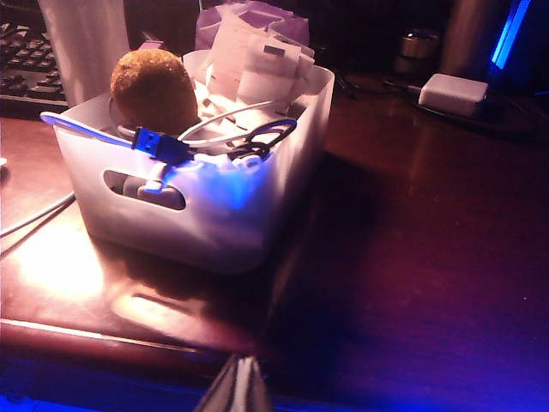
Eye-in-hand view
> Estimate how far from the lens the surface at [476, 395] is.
21.1 cm
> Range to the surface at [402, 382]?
21.6 cm
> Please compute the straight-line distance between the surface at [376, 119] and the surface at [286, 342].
35.5 cm
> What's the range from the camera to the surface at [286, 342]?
23.1 cm
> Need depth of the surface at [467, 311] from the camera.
25.8 cm
